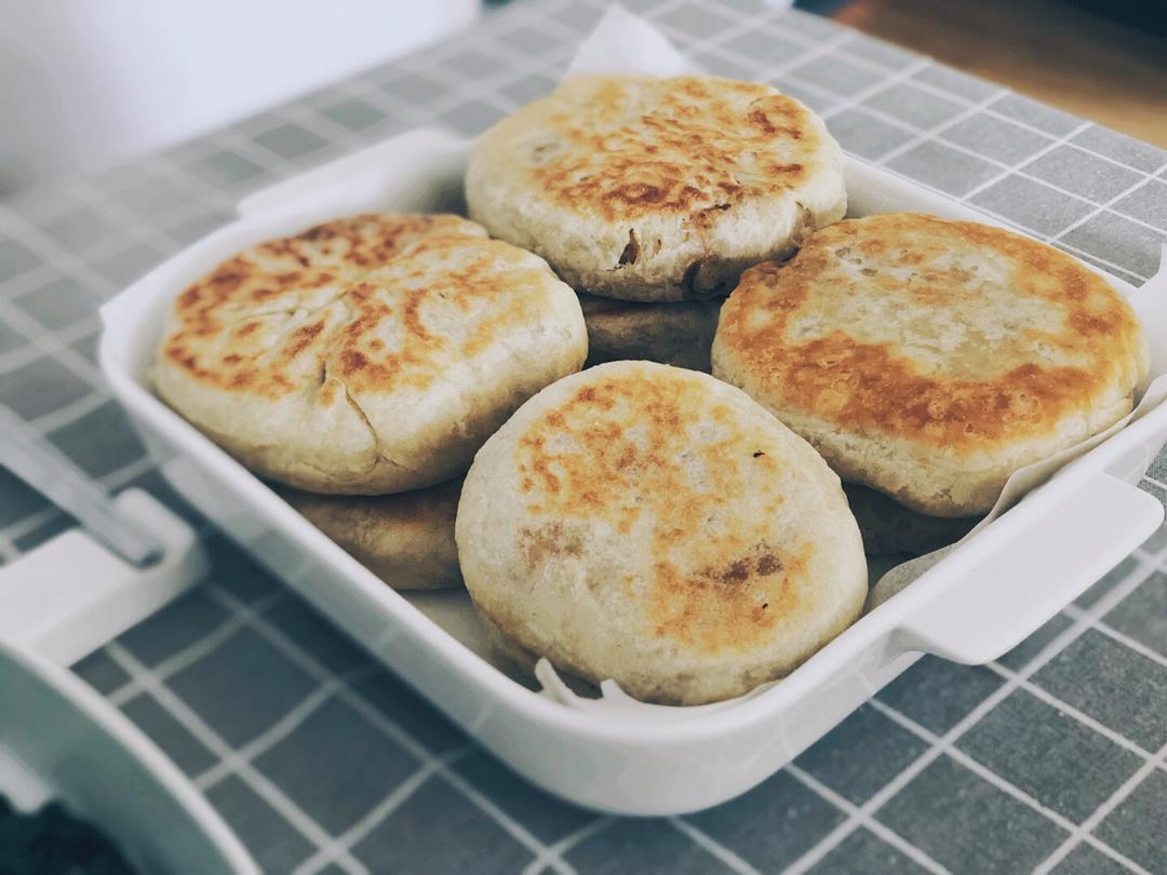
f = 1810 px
The distance of the flattened round bun located at (930, 353) from the baking dish handle located at (1032, 573) is about 0.060 m.
From one end to the other, the flattened round bun located at (930, 353) is roughly 0.095 m.
